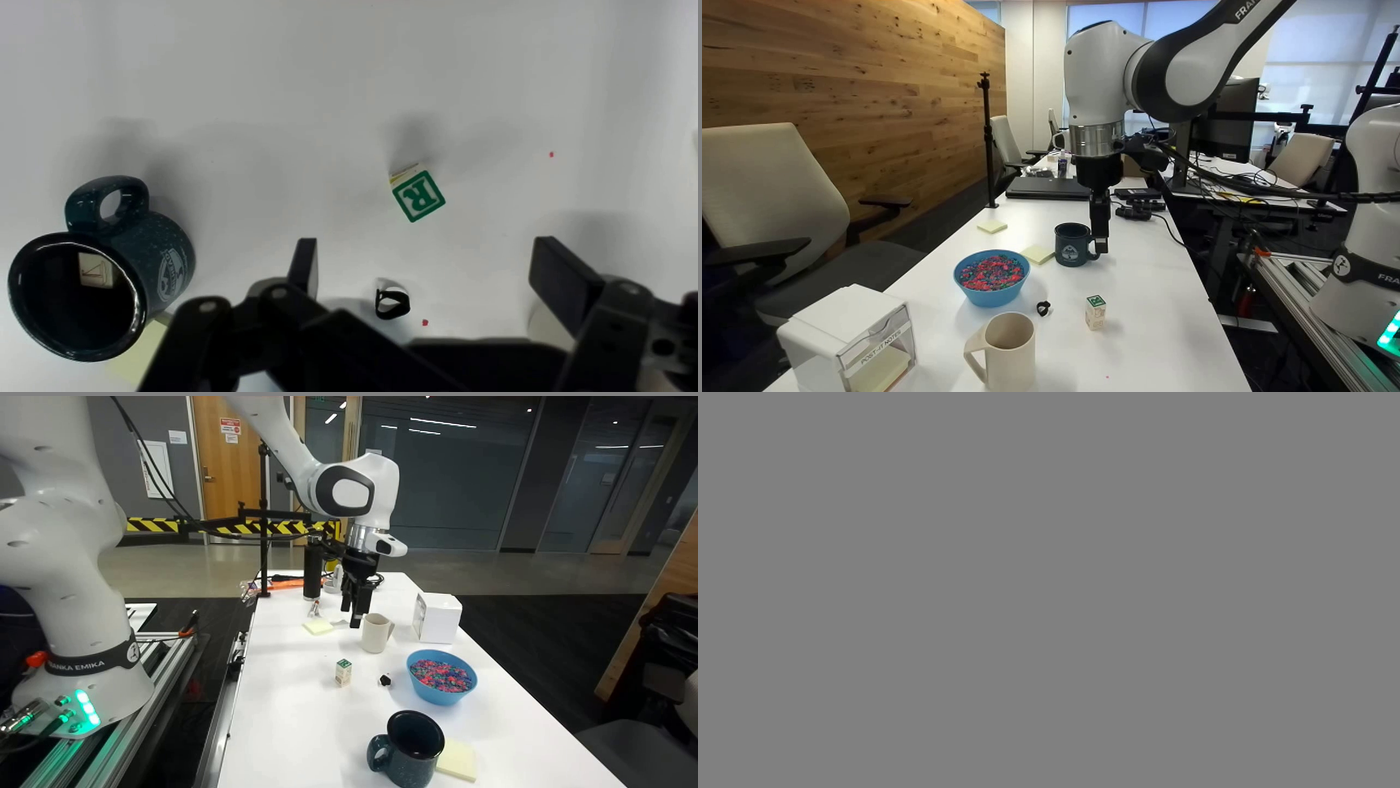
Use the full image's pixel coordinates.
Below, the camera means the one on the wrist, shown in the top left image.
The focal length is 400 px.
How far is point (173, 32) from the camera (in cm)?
33.7
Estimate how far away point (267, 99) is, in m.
0.344
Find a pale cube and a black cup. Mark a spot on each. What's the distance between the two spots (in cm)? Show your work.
Pale cube: pixel (95, 271), depth ≈ 34.6 cm
Black cup: pixel (161, 245), depth ≈ 33.8 cm
Offset in the image plane ≈ 6.5 cm
Depth offset = 34.6 - 33.8 = 0.8 cm
Straight-line distance = sqrt(offset in the image plane^2 + depth offset^2) = sqrt(6.5^2 + 0.8^2) = 6.5 cm
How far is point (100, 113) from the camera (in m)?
0.359
